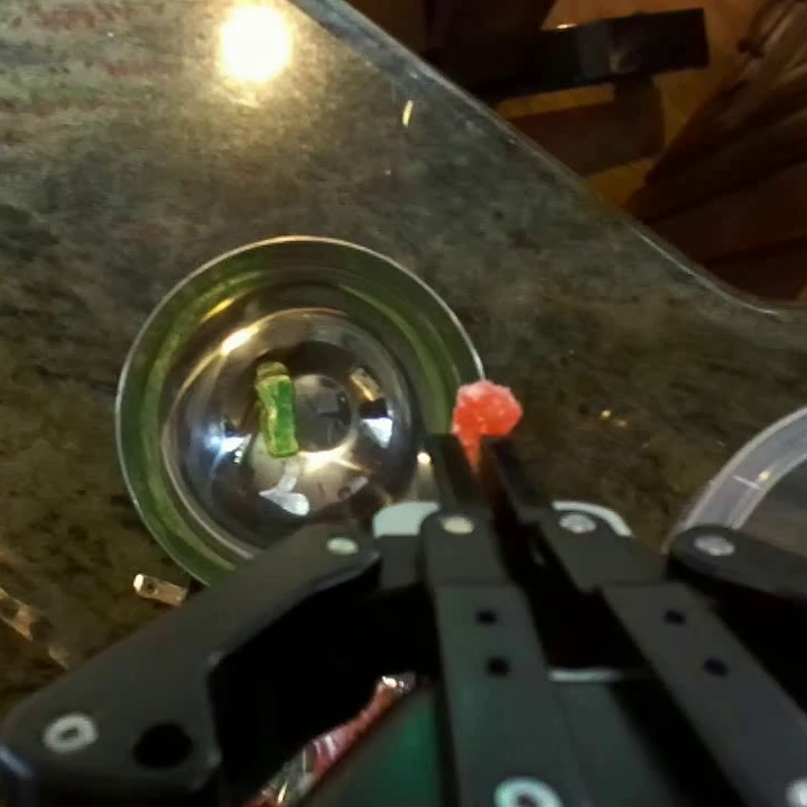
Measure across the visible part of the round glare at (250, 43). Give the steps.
True span ~ 2.8 cm
Endpoints: (220, 43), (291, 43)
Span in the image = 291 - 220 = 71 px
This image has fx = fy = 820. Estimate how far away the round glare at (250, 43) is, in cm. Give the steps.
Depth = focal length * true span / span in the image = 820 * 2.8 / 71 = 32.3 cm
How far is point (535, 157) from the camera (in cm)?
31.4
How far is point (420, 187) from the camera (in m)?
0.315
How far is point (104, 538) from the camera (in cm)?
33.6
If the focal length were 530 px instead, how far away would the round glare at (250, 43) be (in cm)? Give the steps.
Depth = focal length * true span / span in the image = 530 * 2.8 / 71 = 20.9 cm
